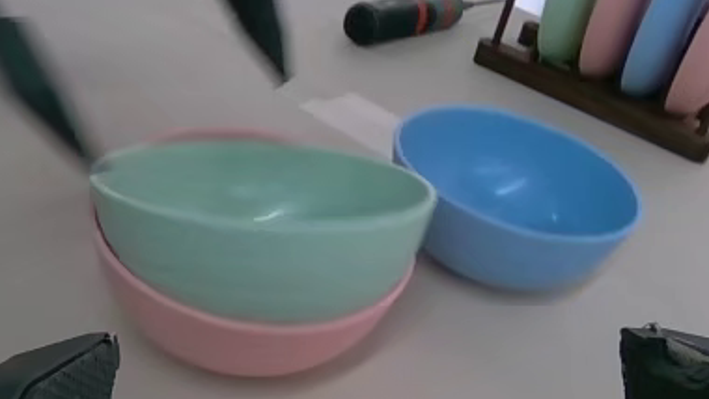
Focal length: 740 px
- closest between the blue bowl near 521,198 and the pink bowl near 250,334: the pink bowl
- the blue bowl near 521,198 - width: 113 mm
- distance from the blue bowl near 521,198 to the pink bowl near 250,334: 231 mm
